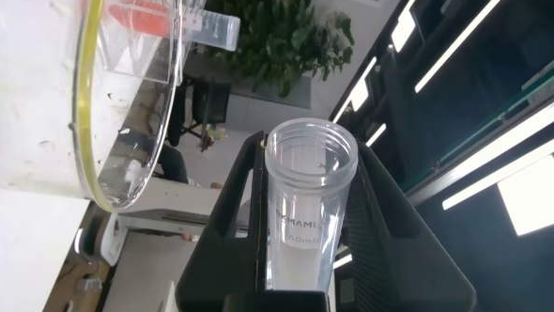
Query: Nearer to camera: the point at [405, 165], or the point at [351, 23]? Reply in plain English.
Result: The point at [351, 23] is nearer.
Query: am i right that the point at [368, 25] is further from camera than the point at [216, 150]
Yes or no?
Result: no
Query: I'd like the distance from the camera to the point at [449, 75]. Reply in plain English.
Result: Roughly 3.95 m from the viewpoint.
